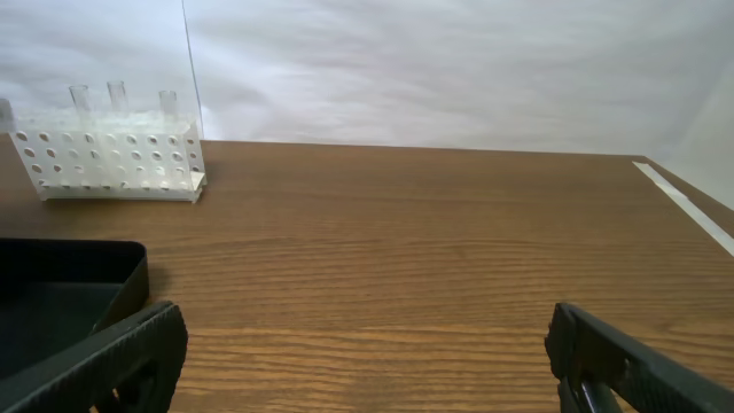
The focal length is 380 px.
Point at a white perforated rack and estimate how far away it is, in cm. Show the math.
Location: (116, 155)
Edges: (107, 197), (109, 114)
Apparent size = sqrt((109 - 107)^2 + (197 - 114)^2) = 83 px
Actual size: about 9.8 cm
Depth = focal length * actual size / apparent size = 380 * 9.8 / 83 = 44.9 cm
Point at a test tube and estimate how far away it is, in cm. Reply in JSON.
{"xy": [116, 86], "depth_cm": 46.0}
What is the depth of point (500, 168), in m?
0.600
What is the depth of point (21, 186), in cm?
45.6
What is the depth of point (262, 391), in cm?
25.8
